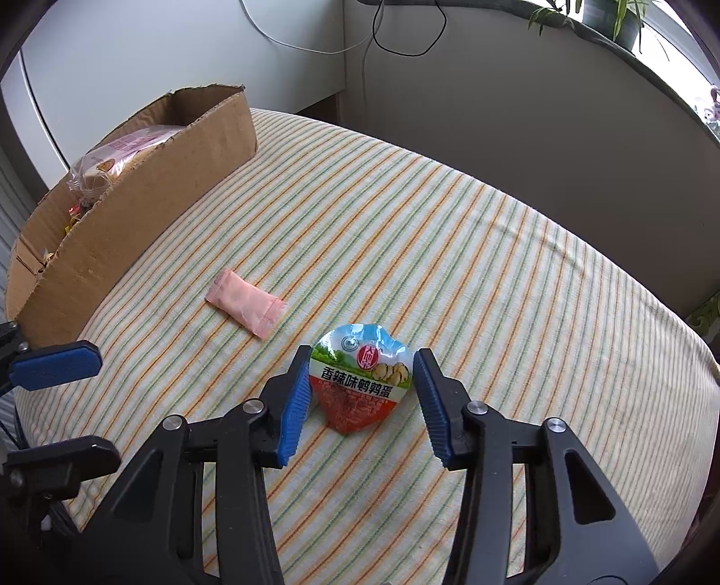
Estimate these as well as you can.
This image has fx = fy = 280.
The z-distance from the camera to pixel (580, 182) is 40.0 cm.
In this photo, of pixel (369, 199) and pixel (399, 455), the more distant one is pixel (369, 199).
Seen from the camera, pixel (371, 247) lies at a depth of 15.9 cm.
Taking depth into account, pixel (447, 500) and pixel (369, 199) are 17.8 cm apart.
